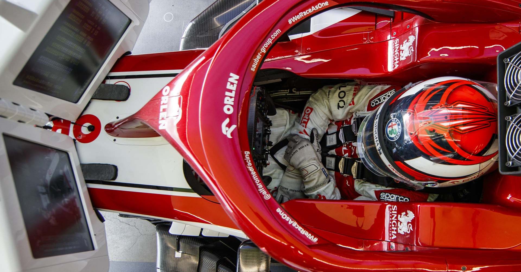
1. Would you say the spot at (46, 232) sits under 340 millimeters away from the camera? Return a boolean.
false
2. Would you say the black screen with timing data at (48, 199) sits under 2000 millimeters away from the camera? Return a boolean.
true
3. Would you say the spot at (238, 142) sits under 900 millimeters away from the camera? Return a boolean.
true
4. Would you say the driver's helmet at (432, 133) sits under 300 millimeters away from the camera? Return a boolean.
false
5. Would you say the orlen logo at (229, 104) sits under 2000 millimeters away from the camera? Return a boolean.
true
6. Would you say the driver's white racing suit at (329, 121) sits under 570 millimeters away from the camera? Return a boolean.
false
